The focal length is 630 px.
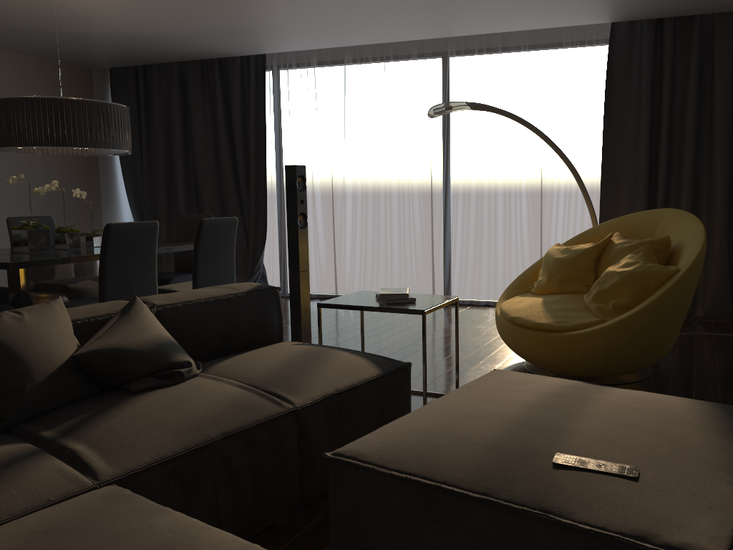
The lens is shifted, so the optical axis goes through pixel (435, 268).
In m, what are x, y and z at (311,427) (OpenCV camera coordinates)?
(-0.43, 0.55, 2.17)

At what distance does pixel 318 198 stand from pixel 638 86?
335 centimetres

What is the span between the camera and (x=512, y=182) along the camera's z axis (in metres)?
6.07

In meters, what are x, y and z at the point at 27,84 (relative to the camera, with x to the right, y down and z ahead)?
(-3.98, -1.79, 6.15)

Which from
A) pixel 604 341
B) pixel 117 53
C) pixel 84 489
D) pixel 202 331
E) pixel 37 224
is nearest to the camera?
pixel 84 489

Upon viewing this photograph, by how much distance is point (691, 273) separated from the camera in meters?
3.33

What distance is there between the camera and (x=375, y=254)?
21.6 feet

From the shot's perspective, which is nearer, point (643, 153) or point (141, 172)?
point (643, 153)

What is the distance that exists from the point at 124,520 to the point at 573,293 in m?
3.09

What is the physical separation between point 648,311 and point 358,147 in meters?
4.04

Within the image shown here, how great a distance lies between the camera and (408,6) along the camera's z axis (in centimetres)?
470

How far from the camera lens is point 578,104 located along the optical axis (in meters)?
5.83

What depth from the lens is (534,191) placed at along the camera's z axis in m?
6.01

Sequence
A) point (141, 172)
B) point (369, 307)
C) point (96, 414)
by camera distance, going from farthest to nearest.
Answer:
point (141, 172) > point (369, 307) > point (96, 414)

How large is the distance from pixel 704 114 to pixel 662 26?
0.81m

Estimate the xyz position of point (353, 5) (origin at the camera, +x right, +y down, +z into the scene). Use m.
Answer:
(-0.60, -1.94, 4.65)

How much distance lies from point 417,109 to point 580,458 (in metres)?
5.10

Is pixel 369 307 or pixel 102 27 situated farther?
pixel 102 27

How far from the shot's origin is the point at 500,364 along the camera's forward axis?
162 inches

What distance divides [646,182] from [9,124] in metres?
4.62

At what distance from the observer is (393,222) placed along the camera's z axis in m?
6.45

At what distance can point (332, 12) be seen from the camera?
4.83 m

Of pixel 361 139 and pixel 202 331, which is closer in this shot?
pixel 202 331
